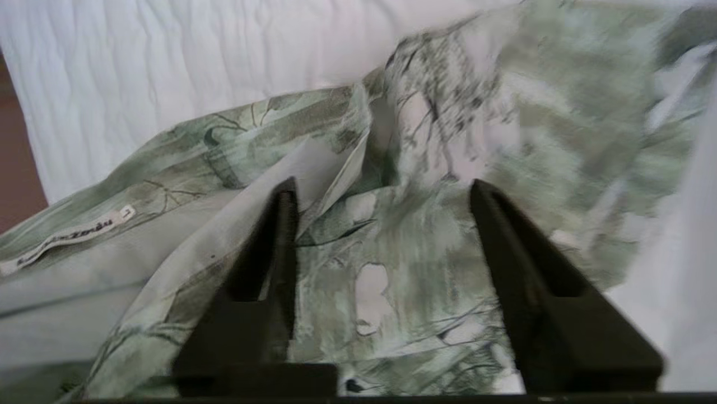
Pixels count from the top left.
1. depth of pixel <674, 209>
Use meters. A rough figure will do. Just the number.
0.19
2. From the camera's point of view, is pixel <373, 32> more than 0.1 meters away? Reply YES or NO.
YES
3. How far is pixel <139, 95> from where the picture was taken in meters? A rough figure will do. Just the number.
0.45
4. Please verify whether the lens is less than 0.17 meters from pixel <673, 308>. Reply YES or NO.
NO
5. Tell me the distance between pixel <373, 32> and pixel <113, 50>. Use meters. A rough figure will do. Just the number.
0.38
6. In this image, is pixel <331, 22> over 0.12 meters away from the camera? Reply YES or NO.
YES
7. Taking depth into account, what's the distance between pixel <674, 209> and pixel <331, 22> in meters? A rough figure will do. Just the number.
0.25
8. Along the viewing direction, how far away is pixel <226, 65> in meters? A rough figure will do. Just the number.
0.35
